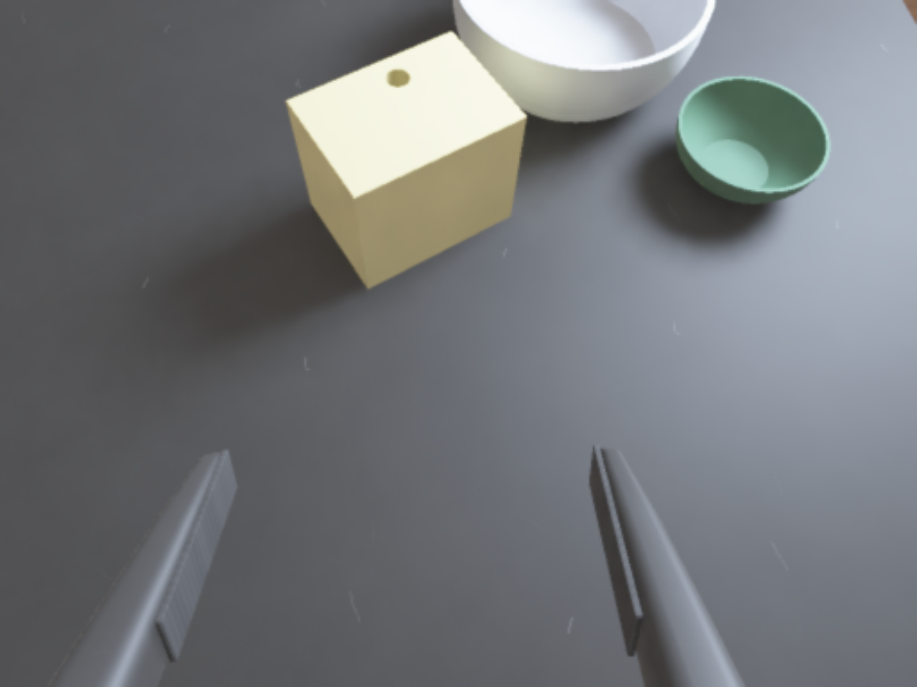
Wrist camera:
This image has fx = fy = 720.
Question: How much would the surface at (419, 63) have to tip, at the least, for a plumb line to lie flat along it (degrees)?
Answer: 90 degrees

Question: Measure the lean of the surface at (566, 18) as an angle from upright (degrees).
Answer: 90 degrees

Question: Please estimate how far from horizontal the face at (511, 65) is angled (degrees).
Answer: 87 degrees

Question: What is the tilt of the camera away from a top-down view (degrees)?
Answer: 26 degrees

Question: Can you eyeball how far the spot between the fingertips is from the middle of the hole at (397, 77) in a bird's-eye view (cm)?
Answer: 21cm

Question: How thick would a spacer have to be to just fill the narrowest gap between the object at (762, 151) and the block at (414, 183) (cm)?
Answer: 9cm

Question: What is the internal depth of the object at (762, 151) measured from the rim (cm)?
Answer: 3cm

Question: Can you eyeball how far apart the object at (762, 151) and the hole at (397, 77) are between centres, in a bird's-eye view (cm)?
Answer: 19cm

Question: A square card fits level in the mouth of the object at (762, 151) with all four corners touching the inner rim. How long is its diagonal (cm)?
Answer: 8cm

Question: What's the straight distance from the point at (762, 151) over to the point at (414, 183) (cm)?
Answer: 22cm

